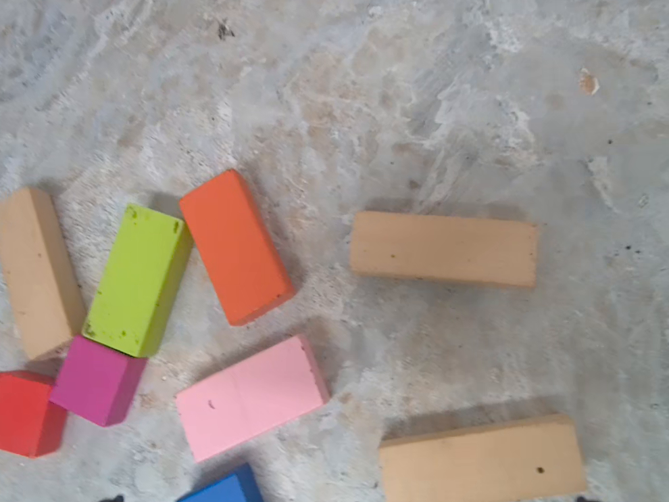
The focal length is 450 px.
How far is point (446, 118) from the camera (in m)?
0.209
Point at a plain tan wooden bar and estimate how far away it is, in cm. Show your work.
Position in the image: (402, 245)
Endpoints: (350, 242), (536, 255)
Span in pixels = √((536 − 350)² + (255 − 242)²) = 186 px
True span ≈ 7.5 cm
Depth = focal length × true span / span in pixels = 450 × 7.5 / 186 = 18.1 cm
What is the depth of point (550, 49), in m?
0.206
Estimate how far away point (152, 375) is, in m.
0.213
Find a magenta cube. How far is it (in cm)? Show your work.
Position in the image: (96, 383)
Endpoints: (61, 367), (133, 396)
Span in pixels = √((133 − 61)² + (396 − 367)²) = 78 px
True span ≈ 3.4 cm
Depth = focal length × true span / span in pixels = 450 × 3.4 / 78 = 19.6 cm
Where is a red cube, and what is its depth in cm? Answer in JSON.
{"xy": [24, 420], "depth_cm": 20.3}
